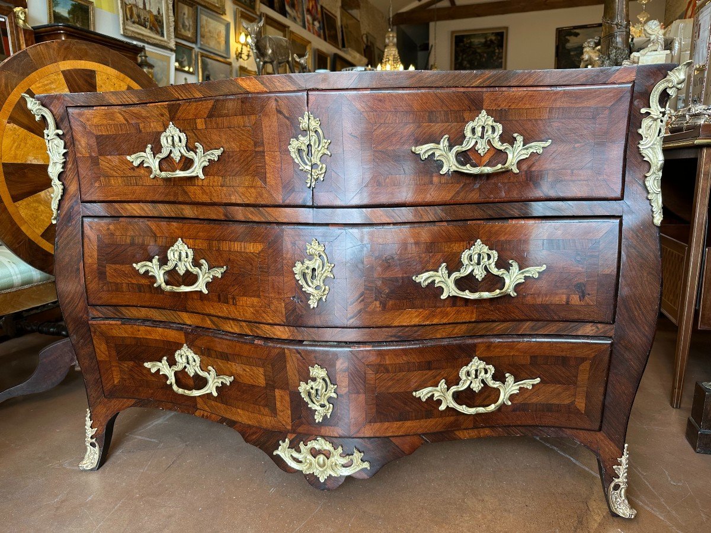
**Question:** So how far away from us is the surface at 509,372 in this picture, in metres?
**Answer:** 1.24m

**Question:** what is distance between the bottom drawer at 358,381 and the cherub statue at 653,42
Give it in metres.
**Answer:** 1.37m

**Question:** Which is at a greater distance from the camera, the middle drawer at 356,273 or the cherub statue at 653,42?
**Answer:** The cherub statue

**Question:** Estimate the real-world distance between the surface at 394,433 and the middle drawer at 356,273. Give it in metres.
**Answer:** 0.37m

**Question:** Could you estimate how far the bottom drawer at 358,381 is from the camera, in metres?
**Answer:** 1.21m

**Question:** I want the one farther from the camera, the surface at 607,122 or the surface at 71,294.
**Answer:** The surface at 71,294

**Question:** From the camera, how far is the surface at 394,433, in metres?
**Answer:** 1.24m

